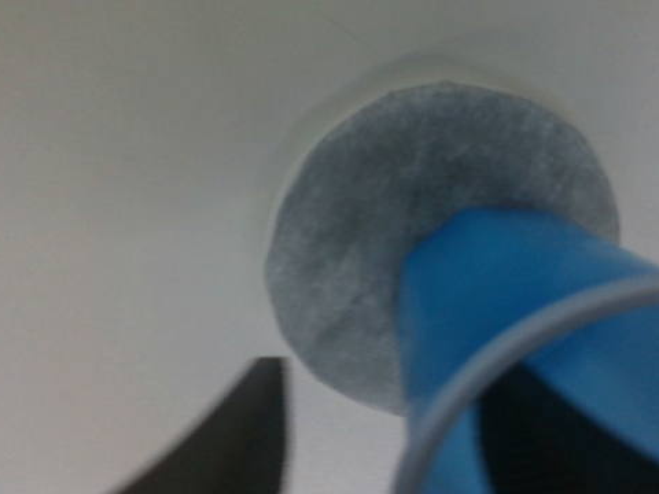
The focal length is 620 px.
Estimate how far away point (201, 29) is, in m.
0.130
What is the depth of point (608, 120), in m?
0.142
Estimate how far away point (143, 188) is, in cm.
14.1
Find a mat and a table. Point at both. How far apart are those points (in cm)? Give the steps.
Mat: pixel (383, 206), depth ≈ 14.5 cm
Table: pixel (83, 194), depth ≈ 14.1 cm
Gap in the image plane ≈ 6.8 cm
Depth gap = 14.5 - 14.1 = 0.4 cm
Total distance = √(gap in the image plane² + depth gap²) = √(6.8² + 0.4²) = 6.8 cm
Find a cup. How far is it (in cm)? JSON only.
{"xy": [562, 330], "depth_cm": 15.9}
